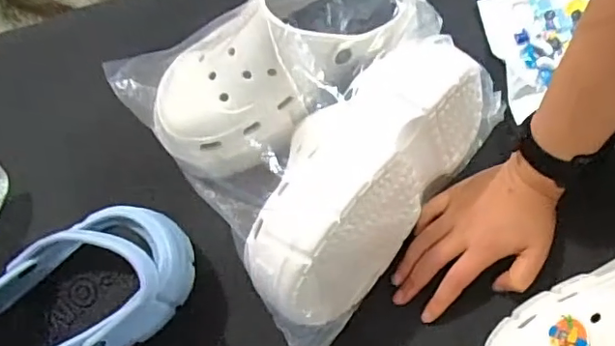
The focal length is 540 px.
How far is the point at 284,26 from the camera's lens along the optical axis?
0.421 m

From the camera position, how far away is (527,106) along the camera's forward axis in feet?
1.641

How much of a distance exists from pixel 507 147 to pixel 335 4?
0.197m

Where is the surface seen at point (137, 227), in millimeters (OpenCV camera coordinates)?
(-132, 44, 454)

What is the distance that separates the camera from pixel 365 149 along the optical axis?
0.401 metres

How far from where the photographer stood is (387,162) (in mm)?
391

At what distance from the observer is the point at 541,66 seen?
0.500 metres

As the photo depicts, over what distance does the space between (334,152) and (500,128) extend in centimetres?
17.2

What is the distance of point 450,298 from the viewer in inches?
17.03

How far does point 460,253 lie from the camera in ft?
1.429

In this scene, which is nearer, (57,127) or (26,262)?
(26,262)

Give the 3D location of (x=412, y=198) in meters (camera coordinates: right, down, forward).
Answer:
(0.086, 0.021, 0.435)

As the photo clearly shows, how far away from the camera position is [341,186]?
38.7 centimetres

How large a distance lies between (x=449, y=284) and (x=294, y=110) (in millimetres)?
198

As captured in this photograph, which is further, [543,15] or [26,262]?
[543,15]

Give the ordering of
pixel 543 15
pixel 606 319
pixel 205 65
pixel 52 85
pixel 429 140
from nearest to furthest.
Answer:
pixel 606 319, pixel 429 140, pixel 205 65, pixel 543 15, pixel 52 85

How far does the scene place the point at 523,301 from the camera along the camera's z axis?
42.3 centimetres

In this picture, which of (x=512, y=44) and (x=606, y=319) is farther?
(x=512, y=44)

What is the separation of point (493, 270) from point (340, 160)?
0.159 metres

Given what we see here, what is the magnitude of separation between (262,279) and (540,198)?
0.230m

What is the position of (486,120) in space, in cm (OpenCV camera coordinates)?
(16.5, -4.9, 48.3)

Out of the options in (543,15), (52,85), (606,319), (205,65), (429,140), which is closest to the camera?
(606,319)

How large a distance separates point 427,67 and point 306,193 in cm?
14.4
